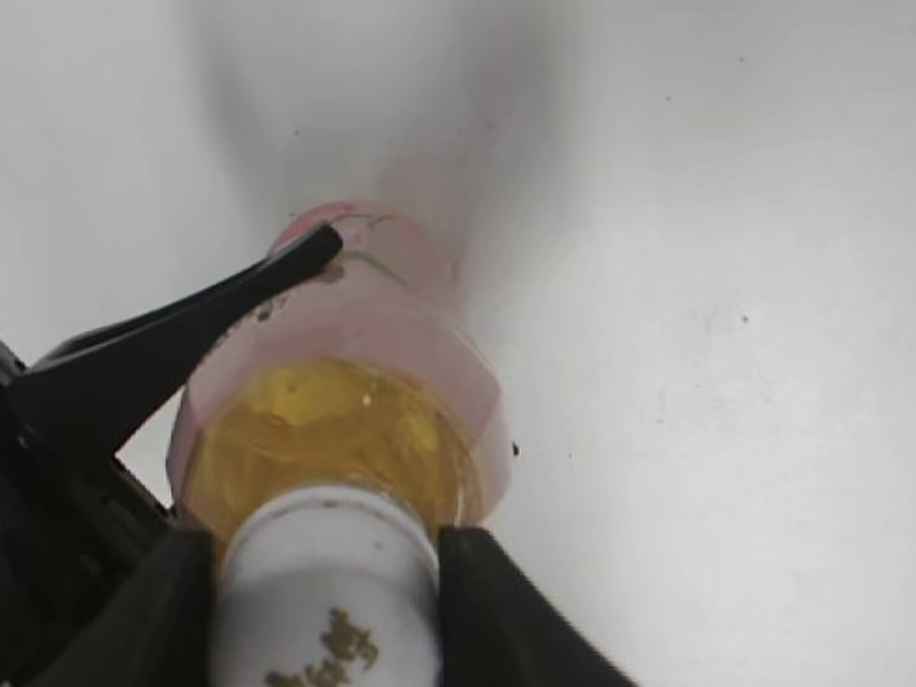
Q1. How far away from the viewer does the cap seen at (324, 633) sit? Report lengths in cm.
A1. 11.1 cm

